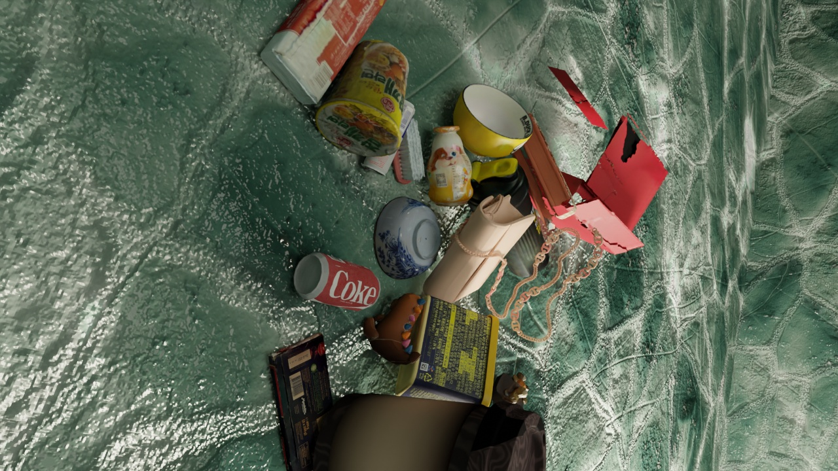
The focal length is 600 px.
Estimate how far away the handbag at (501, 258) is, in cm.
79.7
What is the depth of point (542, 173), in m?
0.902
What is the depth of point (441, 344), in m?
0.746
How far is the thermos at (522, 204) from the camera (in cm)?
93.1
